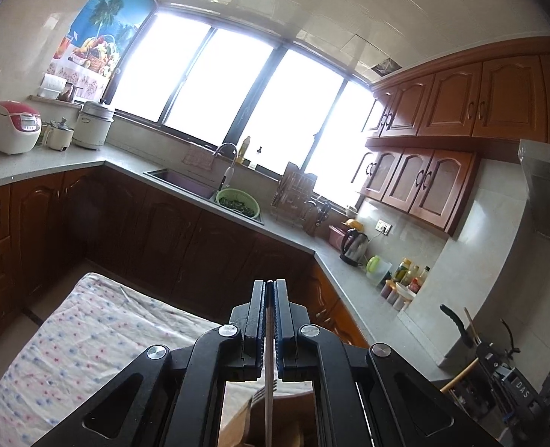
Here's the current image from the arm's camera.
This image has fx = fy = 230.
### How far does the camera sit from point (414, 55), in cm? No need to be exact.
Around 101 centimetres.

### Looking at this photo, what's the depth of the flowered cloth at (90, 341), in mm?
Around 272 millimetres.

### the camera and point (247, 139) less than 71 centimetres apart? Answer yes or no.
No.

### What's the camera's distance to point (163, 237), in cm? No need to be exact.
Around 127 centimetres.

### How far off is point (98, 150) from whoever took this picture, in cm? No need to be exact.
Around 118 centimetres.

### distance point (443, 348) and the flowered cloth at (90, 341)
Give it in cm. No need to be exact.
Around 110 centimetres.

